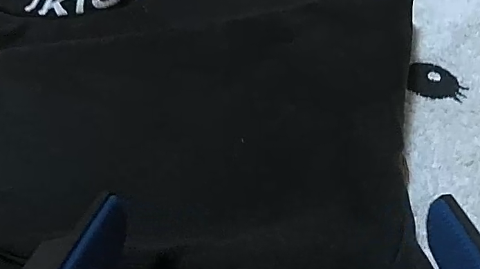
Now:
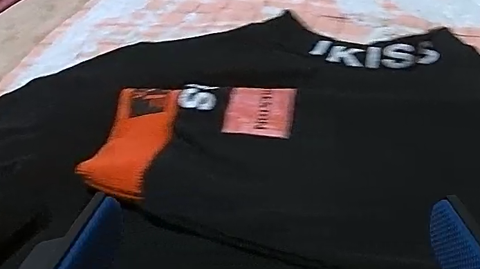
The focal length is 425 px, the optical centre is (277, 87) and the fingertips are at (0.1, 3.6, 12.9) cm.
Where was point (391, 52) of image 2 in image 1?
out of view
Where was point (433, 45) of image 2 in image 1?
out of view
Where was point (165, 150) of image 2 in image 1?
out of view
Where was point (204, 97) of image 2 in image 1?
out of view
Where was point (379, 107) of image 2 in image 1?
[83, 55]
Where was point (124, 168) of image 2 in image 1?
out of view
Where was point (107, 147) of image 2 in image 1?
out of view
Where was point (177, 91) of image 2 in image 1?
out of view
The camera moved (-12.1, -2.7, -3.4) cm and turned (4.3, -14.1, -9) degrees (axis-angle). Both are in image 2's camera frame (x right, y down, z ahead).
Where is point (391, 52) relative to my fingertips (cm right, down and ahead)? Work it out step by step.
In image 1: out of view, so can't triangulate
Estimated depth ≈ 30.1 cm
Right of the camera ≈ 8.3 cm
Down from the camera ≈ -2.6 cm
From the fingertips = (right, down, depth) - fingertips = (8.3, -2.6, 30.1) - (0.1, 3.6, 12.9) = (8.2, -6.2, 17.2) cm
Would closing now pinch that exact spot? no
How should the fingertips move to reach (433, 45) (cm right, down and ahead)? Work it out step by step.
In image 1: out of view, so can't triangulate
Estimated depth ≈ 30.8 cm
Right of the camera ≈ 11.9 cm
Down from the camera ≈ -3.2 cm
From the fingertips = (right, down, depth) - fingertips = (11.9, -3.2, 30.8) - (0.1, 3.6, 12.9) = (11.8, -6.8, 17.9) cm
Would closing now pinch that exact spot? no
